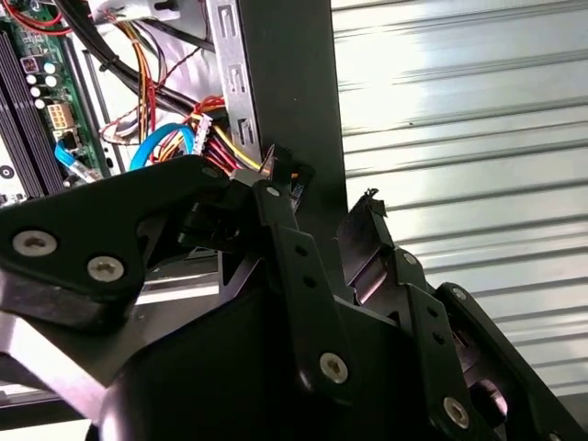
In camera coordinates, pixel (537, 299) has a depth of forty-two centimetres.
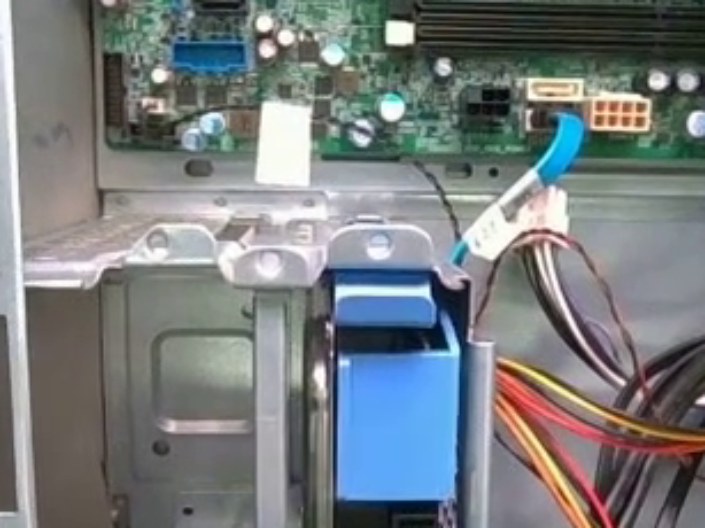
In camera coordinates, pixel (37, 198) has a depth of twenty-two centimetres.
